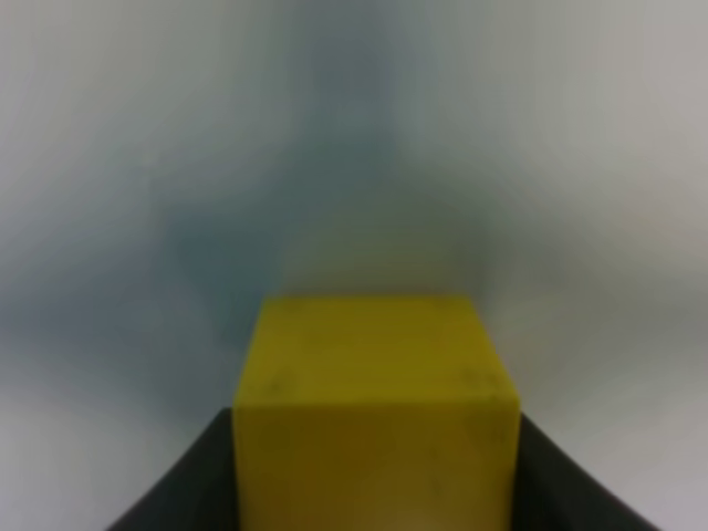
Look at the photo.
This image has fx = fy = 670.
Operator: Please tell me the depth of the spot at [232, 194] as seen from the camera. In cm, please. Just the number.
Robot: 13.8
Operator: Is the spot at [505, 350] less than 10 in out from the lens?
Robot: yep
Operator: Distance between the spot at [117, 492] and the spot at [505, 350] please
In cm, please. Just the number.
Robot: 9.8
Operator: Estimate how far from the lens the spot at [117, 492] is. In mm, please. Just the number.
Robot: 163
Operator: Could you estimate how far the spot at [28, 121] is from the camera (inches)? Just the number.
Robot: 5.2
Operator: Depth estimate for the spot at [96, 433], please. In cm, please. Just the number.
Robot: 15.7
